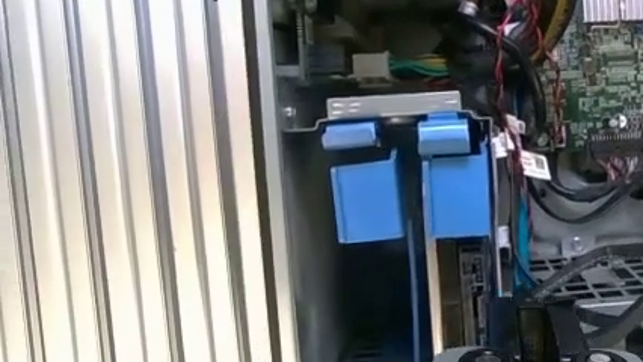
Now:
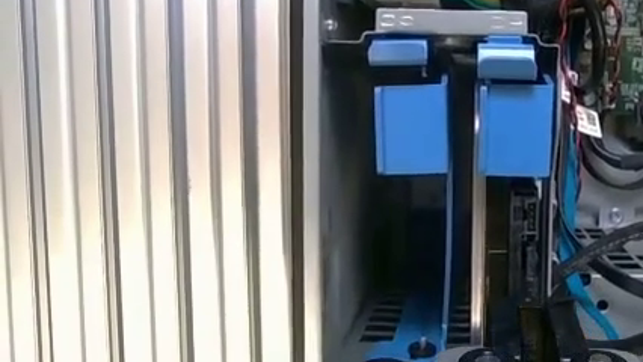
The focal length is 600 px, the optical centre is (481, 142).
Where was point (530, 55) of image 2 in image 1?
[464, 130]
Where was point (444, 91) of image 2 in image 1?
[393, 165]
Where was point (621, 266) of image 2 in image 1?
[576, 296]
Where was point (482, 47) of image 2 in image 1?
[422, 126]
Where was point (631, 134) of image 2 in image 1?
[585, 168]
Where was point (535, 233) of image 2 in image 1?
[482, 284]
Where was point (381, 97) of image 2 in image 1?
[336, 176]
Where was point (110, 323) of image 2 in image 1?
out of view
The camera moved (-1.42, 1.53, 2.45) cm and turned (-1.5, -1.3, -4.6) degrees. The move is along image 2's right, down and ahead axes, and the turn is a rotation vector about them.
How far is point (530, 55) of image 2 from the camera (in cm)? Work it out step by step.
Match in image 1: (464, 130)
Lens distortion: small
Without the rotation = (464, 130) rotated by (1.5, 1.3, 4.6) degrees = (479, 114)
Shift in y = 114 − 55 = 59 px
Pixels from centre = 114 − 142 = -28 px
Depth = (focal length × move down − pixels from centre × move ahead) ÷ shift = (600 × 1.53 − (-28) × 2.45) ÷ 59 = (918 − (-68.6)) ÷ 59 = 986.6 ÷ 59 = 16.7 cm
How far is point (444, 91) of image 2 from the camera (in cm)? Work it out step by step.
Match in image 1: (393, 165)
Lens distortion: small
Without the rotation = (393, 165) rotated by (1.5, 1.3, 4.6) degrees = (406, 143)
Shift in y = 143 − 91 = 52 px
Pixels from centre = 143 − 142 = 1 px
Depth = (focal length × move down − pixels from centre × move ahead) ÷ shift = (600 × 1.53 − 1 × 2.45) ÷ 52 = (918 − 2.45) ÷ 52 = 915.55 ÷ 52 = 17.6 cm
